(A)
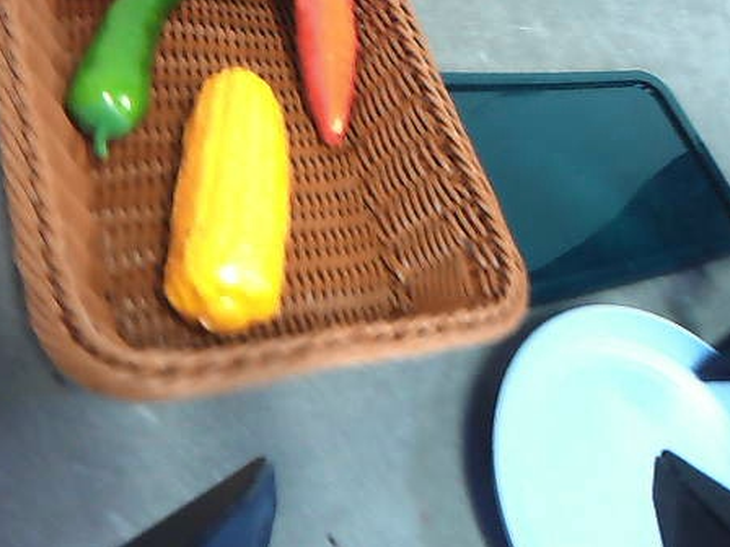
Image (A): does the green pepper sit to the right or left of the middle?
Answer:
left
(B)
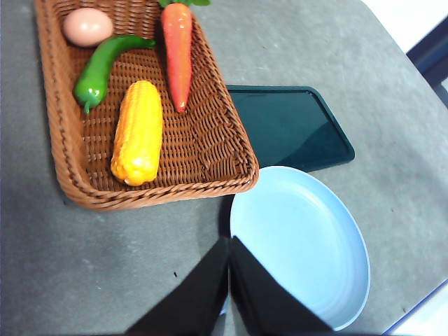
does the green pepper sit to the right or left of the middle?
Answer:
left
